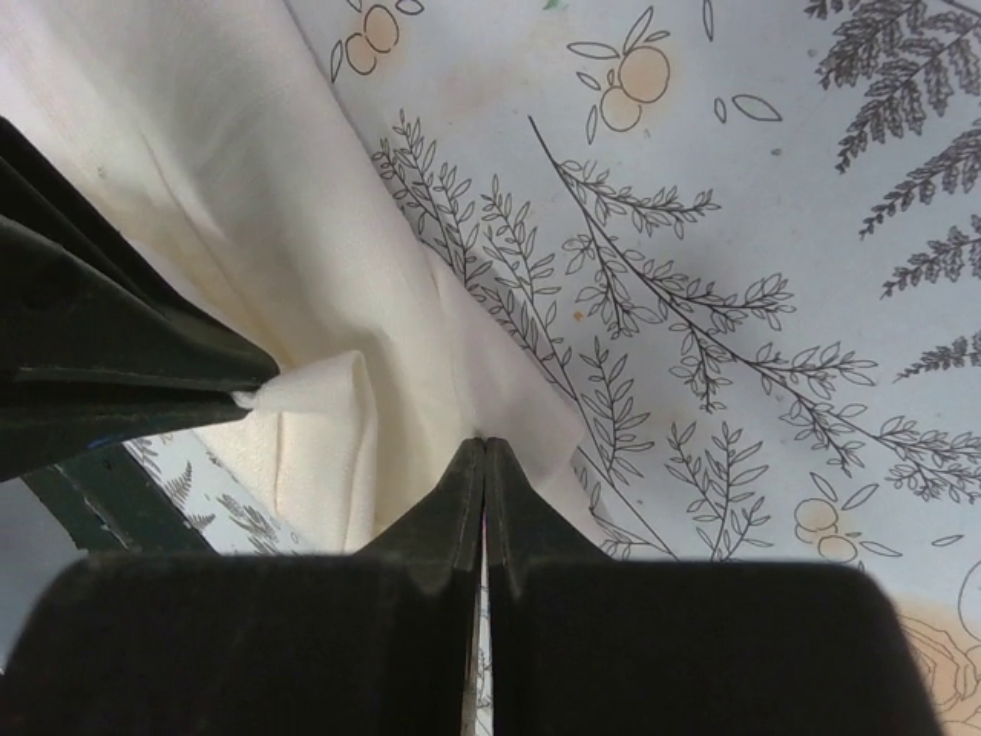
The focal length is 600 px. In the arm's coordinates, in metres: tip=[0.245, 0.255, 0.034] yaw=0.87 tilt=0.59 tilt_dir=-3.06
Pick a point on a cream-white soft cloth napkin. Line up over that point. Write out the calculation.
Cream-white soft cloth napkin: at (192, 118)
Going straight down, the gripper lands at: (518, 413)
Gap right in the picture ≈ -0.091 m
Gap up in the picture ≈ 0.074 m
Picture right, in the arm's axes = (cos(yaw), sin(yaw)) = (cos(0.87), sin(0.87)) = (0.645, 0.764)
Picture up, in the arm's axes = (-sin(yaw), cos(yaw)) = (-0.764, 0.645)
Move = gap right * picture right + gap up * picture up = -0.091 * (0.645, 0.764) + 0.074 * (-0.764, 0.645) = (-0.115, -0.022) m
New position = tip + move = (0.245, 0.255) + (-0.115, -0.022) = (0.130, 0.233) m
Distance to move = sqrt((-0.115)^2 + (-0.022)^2) = 0.117 m
Lined up to begin with (within 0.02 m)? 0.117 >= 0.02, so no
